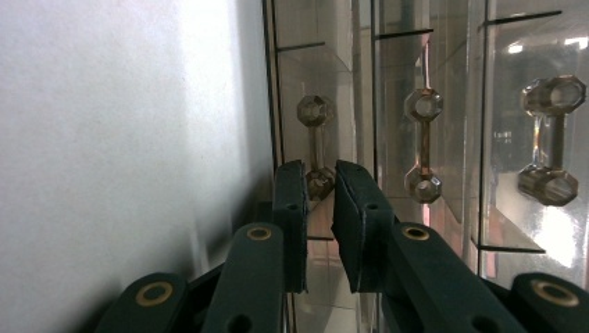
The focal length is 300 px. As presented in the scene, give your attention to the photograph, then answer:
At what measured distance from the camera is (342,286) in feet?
0.344

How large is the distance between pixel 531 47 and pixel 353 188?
6.6 cm

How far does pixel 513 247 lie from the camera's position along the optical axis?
9.6 centimetres

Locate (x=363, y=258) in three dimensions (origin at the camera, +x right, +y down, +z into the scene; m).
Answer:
(0.016, 0.022, 0.071)

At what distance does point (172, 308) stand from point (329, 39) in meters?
0.092

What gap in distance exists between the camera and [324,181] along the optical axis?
9.6 cm

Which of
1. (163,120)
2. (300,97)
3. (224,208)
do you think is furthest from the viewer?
(300,97)

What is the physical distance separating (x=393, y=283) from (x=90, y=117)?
0.212ft

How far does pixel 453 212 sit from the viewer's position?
10.0 centimetres

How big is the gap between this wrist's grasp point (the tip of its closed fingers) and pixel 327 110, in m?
0.028

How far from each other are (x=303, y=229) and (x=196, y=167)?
29mm

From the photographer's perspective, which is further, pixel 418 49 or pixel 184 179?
pixel 418 49

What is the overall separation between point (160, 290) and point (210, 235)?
29mm

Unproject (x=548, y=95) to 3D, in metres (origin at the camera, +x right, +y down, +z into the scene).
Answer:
(0.067, -0.019, 0.079)

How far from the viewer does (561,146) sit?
8.1 cm

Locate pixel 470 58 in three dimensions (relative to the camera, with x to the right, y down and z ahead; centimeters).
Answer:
(5.4, -3.3, 9.1)

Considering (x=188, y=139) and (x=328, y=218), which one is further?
(x=328, y=218)

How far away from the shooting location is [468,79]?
92 millimetres

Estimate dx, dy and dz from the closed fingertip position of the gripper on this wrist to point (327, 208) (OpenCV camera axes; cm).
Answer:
(0.2, 0.8, -1.2)

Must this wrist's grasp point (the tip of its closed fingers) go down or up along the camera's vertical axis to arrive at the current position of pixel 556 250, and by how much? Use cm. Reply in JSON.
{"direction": "down", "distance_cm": 2.0}

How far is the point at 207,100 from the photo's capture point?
0.076 meters

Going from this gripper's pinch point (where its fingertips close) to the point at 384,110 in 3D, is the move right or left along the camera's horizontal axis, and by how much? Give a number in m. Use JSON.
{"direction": "right", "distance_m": 0.021}

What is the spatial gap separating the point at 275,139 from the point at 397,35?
54mm

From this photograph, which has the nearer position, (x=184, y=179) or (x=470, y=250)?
(x=184, y=179)

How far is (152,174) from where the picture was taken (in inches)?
2.30

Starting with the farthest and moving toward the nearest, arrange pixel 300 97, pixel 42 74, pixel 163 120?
1. pixel 300 97
2. pixel 163 120
3. pixel 42 74

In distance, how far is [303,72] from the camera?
0.349ft
